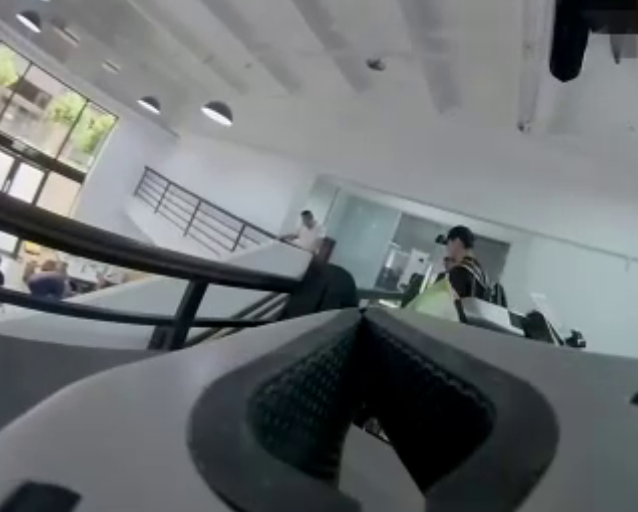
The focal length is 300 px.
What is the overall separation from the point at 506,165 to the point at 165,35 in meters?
5.888

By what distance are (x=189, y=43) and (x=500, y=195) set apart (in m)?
5.470

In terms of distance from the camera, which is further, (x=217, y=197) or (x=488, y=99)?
(x=217, y=197)

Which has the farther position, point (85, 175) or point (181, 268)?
point (85, 175)

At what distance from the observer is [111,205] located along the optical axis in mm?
6824

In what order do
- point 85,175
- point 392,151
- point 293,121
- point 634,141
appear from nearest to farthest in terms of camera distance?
1. point 634,141
2. point 392,151
3. point 293,121
4. point 85,175

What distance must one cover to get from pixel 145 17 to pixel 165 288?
4289mm

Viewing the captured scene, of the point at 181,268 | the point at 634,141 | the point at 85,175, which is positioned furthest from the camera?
the point at 85,175

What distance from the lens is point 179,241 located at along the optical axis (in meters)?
6.106

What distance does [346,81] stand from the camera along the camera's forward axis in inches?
161.77

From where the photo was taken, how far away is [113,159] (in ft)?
21.332

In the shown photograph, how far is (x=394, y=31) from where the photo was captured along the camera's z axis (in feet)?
8.788

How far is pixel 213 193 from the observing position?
5964 millimetres

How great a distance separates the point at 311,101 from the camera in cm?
506.0

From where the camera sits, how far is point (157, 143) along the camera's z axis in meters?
7.134

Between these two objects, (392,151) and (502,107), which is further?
(392,151)

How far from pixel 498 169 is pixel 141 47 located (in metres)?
6.868

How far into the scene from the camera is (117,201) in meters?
6.901

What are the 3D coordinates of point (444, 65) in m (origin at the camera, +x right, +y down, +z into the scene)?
(1.421, -2.121, 2.793)

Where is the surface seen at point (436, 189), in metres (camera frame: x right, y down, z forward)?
(1.575, -0.841, 3.837)

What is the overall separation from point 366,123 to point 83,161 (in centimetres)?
658.4

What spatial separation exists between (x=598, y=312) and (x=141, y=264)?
395.8cm

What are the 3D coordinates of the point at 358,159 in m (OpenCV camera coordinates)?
(0.594, -1.478, 4.535)
